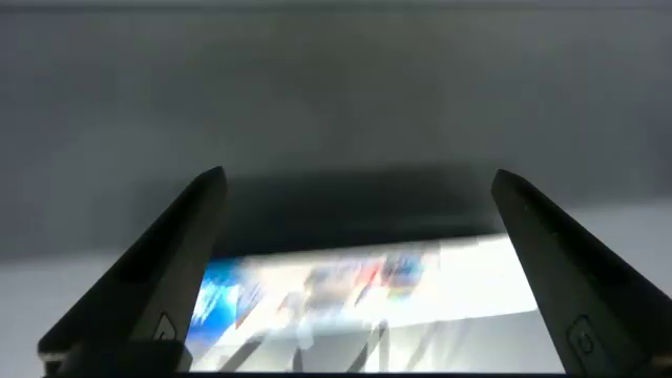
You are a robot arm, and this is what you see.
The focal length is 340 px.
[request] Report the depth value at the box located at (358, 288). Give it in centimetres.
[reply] 16.0 cm
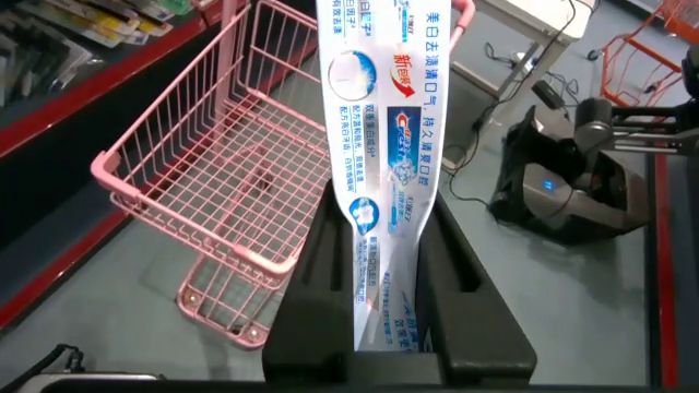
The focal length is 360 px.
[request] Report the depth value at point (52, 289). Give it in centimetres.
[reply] 104.2 cm
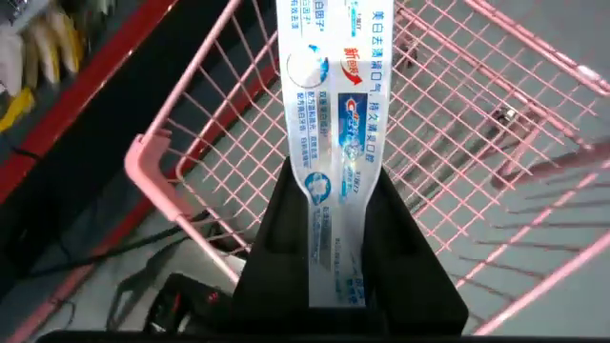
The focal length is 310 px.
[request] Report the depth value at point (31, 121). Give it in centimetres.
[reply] 63.8 cm
